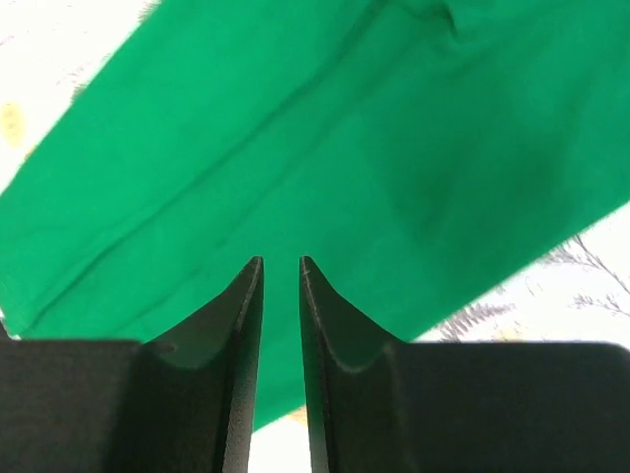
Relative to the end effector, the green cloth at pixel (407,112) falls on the right.
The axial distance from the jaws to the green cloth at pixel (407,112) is 0.095 m.
